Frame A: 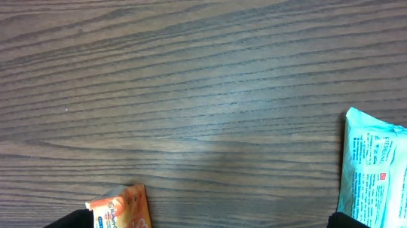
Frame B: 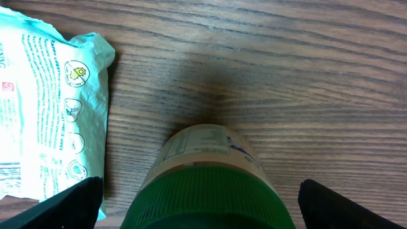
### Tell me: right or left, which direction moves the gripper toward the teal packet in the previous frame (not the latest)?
Right

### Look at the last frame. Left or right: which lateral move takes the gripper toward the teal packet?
Left

